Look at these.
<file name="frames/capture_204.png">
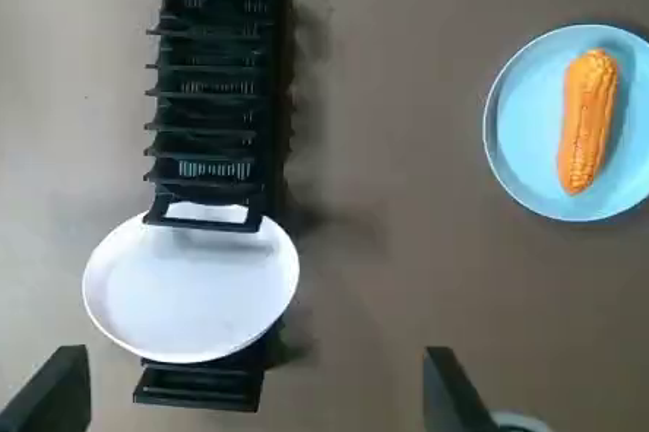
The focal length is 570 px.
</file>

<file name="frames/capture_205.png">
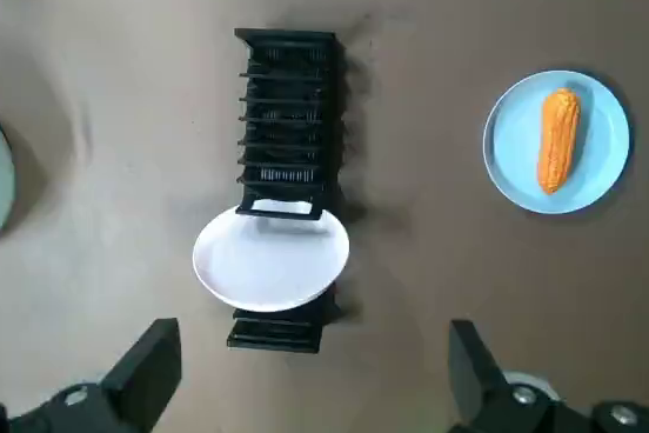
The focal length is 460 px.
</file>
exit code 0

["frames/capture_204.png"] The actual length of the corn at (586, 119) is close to 12.9 cm.
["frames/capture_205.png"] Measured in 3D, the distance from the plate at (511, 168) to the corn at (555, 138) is 7.1 cm.
